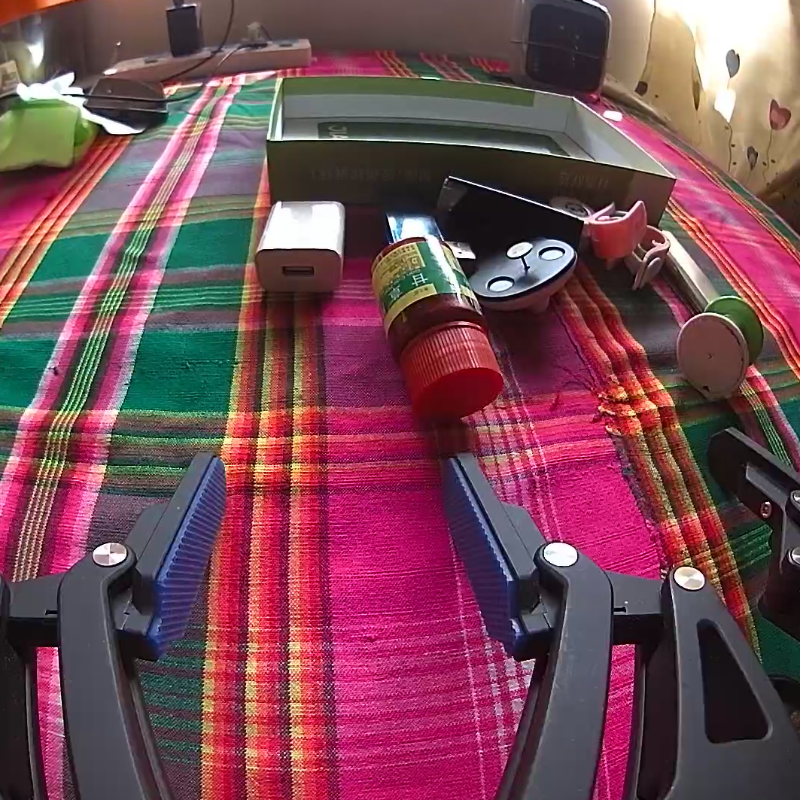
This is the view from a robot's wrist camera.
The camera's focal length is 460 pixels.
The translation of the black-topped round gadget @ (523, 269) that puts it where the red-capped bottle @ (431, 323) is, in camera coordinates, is 4.5cm left, 2.3cm down and 3.5cm back.
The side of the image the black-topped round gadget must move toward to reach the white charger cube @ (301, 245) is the left.
